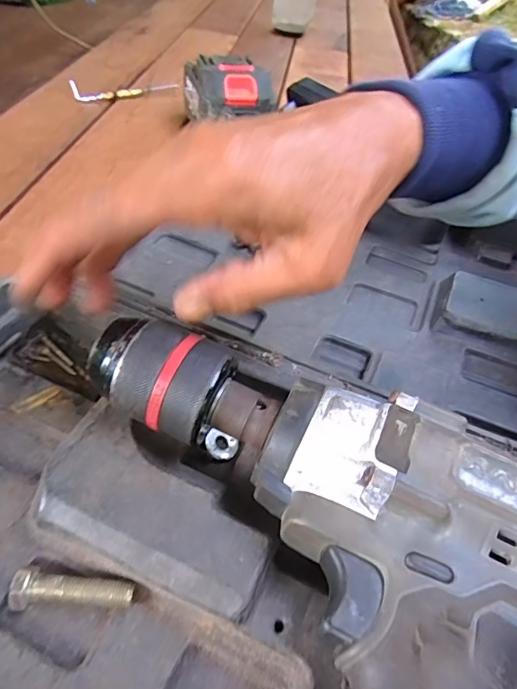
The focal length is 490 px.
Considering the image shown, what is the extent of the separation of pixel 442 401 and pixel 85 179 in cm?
34.4

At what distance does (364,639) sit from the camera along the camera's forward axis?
14.3 cm

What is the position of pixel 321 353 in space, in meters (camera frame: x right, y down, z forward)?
(0.039, 0.006, 0.302)

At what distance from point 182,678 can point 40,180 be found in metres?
0.396

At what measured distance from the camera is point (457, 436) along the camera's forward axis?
0.581 ft

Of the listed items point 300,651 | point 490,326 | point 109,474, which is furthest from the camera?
point 490,326

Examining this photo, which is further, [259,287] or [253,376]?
[253,376]

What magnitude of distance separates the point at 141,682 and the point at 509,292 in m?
0.315

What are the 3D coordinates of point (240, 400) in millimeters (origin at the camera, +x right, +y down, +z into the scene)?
(-7, 23, 199)

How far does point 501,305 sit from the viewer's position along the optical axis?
0.330 metres

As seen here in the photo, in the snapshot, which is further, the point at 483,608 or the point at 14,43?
the point at 14,43

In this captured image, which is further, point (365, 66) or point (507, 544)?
point (365, 66)

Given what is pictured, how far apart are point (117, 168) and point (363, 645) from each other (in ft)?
1.411

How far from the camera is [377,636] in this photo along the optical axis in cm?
14.3

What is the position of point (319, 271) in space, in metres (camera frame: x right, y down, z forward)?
(0.022, -0.027, 0.183)

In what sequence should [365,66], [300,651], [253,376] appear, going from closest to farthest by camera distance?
[300,651]
[253,376]
[365,66]

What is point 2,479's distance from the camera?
21.2 cm

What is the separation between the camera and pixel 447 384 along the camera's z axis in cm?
28.8

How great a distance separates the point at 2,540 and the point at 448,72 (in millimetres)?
280

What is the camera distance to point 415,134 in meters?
0.191

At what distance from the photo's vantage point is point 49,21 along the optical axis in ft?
6.532

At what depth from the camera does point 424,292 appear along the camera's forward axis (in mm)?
357

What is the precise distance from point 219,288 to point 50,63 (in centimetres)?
203.8
